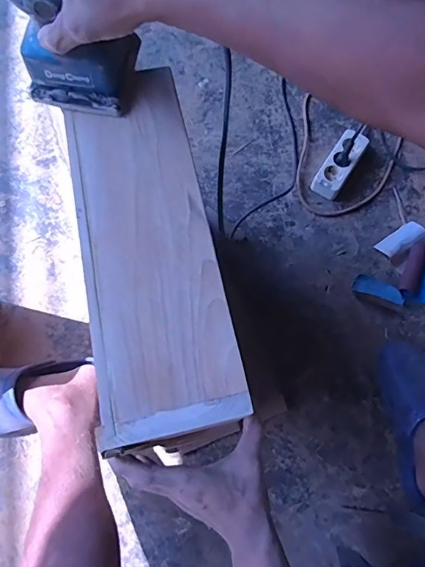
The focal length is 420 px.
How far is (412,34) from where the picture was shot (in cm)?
23.3

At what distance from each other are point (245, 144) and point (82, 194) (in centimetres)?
54.4

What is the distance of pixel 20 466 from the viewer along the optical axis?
700 millimetres

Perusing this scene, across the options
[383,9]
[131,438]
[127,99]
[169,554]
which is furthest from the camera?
[169,554]

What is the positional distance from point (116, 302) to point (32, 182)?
1.949ft

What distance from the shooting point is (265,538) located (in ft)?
1.320

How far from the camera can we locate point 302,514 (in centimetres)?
67.4

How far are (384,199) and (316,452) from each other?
50.9 centimetres

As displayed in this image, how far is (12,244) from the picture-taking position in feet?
2.711

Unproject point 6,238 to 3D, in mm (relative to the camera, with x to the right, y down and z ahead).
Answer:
(-400, -87, 830)

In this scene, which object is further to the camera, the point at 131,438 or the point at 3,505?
the point at 3,505

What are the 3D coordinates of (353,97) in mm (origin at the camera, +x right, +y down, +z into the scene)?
(94, -124, 278)

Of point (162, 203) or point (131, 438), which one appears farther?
point (162, 203)

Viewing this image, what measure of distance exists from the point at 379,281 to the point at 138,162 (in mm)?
546

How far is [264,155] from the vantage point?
0.890 m

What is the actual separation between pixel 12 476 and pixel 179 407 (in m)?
0.488

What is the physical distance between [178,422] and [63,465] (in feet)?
0.880

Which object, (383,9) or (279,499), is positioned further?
(279,499)

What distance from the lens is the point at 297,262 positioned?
81.2 centimetres

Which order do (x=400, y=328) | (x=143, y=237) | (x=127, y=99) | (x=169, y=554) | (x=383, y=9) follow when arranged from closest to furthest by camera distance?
1. (x=383, y=9)
2. (x=143, y=237)
3. (x=127, y=99)
4. (x=169, y=554)
5. (x=400, y=328)

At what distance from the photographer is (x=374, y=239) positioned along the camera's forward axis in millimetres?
821

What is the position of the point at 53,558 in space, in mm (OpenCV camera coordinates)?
(-166, 288, 449)

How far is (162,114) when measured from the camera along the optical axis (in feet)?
1.521
